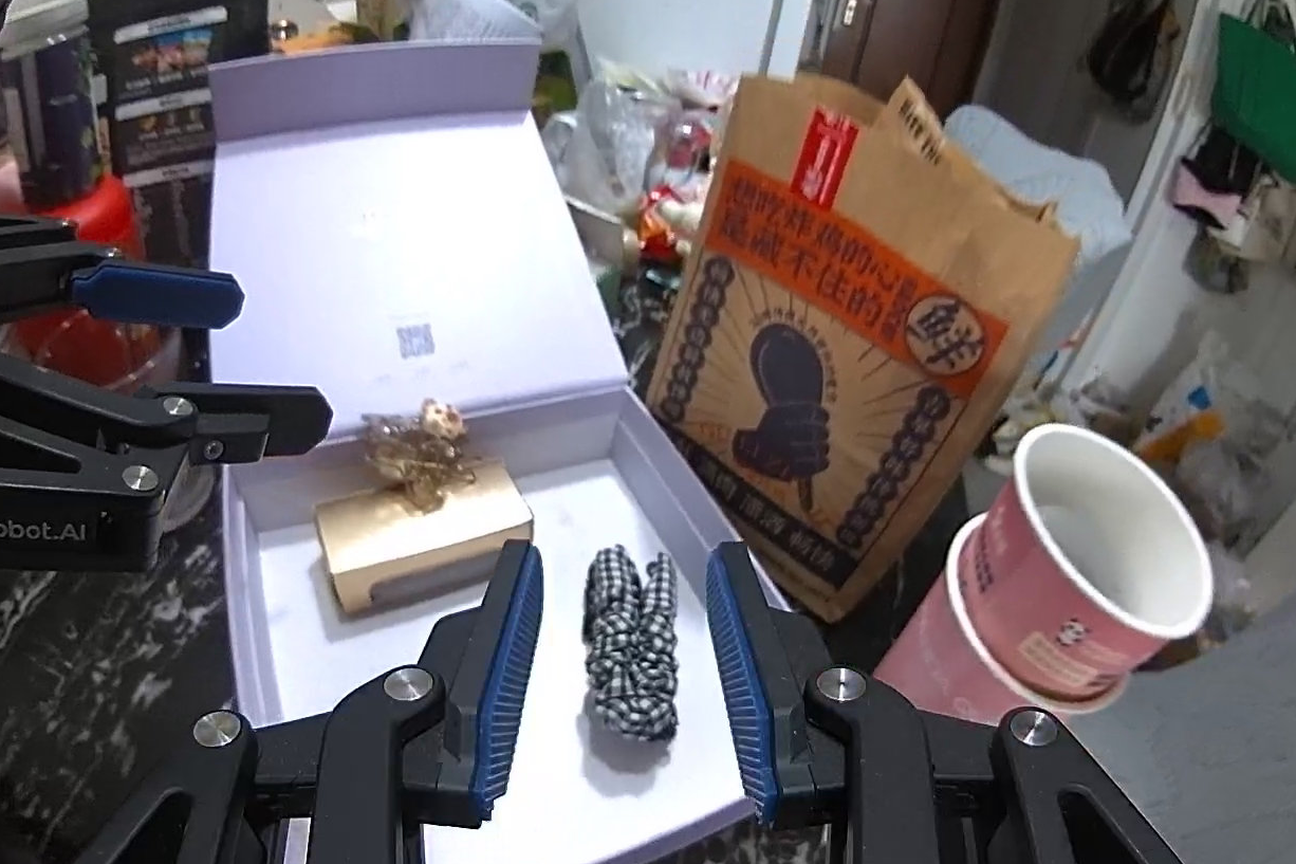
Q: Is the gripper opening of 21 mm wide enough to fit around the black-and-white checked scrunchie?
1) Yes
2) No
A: 2
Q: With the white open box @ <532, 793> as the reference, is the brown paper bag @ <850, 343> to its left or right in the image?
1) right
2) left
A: 1
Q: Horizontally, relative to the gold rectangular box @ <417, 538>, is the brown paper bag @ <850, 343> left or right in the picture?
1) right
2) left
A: 1
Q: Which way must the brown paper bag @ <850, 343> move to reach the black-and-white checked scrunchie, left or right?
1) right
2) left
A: 2
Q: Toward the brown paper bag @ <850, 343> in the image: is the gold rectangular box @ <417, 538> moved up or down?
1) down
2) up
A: 2
